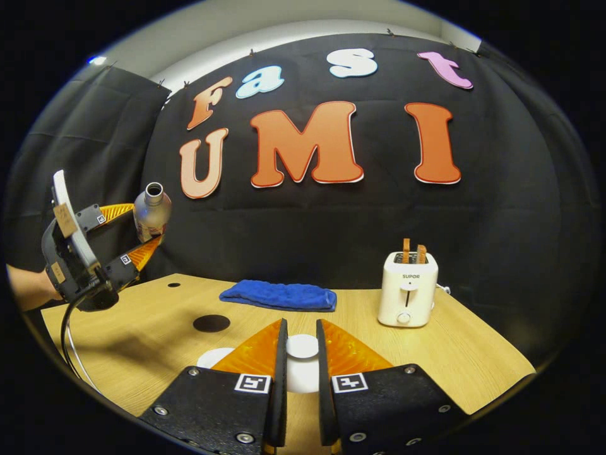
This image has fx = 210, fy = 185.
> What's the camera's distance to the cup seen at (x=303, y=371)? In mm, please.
90 millimetres
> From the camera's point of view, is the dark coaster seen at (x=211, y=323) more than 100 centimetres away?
No
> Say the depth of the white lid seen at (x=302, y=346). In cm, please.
11.2 centimetres
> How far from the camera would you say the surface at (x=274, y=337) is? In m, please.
0.118 metres
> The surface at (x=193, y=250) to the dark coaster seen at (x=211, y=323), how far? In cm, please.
52.9 centimetres
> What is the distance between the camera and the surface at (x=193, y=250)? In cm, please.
86.9 centimetres
